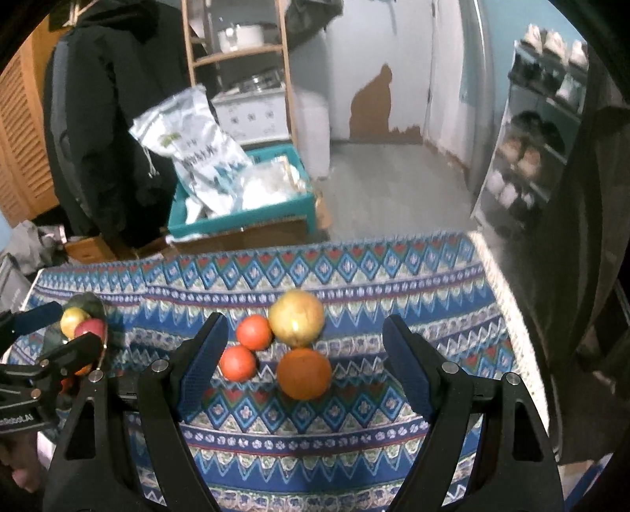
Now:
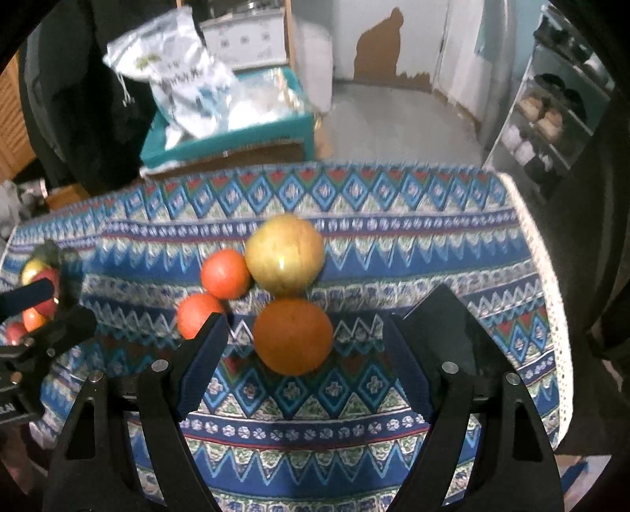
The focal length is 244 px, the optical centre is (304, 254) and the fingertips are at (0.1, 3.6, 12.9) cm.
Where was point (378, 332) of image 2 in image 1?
[366, 371]
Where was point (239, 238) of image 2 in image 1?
[261, 306]
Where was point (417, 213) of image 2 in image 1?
[396, 280]
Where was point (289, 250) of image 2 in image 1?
[300, 316]
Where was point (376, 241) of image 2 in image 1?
[364, 304]
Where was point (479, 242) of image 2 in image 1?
[448, 296]
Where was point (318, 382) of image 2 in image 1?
[323, 406]
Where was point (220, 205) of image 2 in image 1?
[245, 279]
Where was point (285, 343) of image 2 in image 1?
[299, 377]
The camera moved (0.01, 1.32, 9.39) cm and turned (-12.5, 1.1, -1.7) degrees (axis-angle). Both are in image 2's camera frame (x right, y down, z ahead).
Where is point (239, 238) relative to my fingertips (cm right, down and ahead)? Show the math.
Same point in image 1: (261, 306)
Lens distortion: small
With the camera's turn undone = (261, 306) rotated by (12.5, -1.1, 1.7) degrees = (256, 251)
Disparity in x = 256 − 239 = 17 px
Pixels from centre = 256 − 304 = -48 px
Depth = (focal length × move right − pixels from centre × move ahead) / disparity = (244 × 0.01 − (-48) × 9.39) / 17 = (2.44 − (-450.72)) / 17 = 453.16 / 17 = 26.7 cm
Right of the camera ≈ -7.3 cm
Down from the camera ≈ -1.8 cm
Offset = (right, down, depth) − fingertips = (-7.3, -1.8, 26.7) − (0.1, 3.6, 12.9) = (-7.4, -5.4, 13.8) cm
Between the fingers? no
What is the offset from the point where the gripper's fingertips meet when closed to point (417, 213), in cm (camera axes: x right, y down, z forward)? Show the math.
Same point in image 1: (396, 280)
Lens distortion: too large to triangulate
Depth ≈ 26.2 cm
Right of the camera ≈ 13.3 cm
Down from the camera ≈ -4.9 cm
Offset = (right, down, depth) − fingertips = (13.3, -4.9, 26.2) − (0.1, 3.6, 12.9) = (13.2, -8.5, 13.3) cm
Between the fingers? no
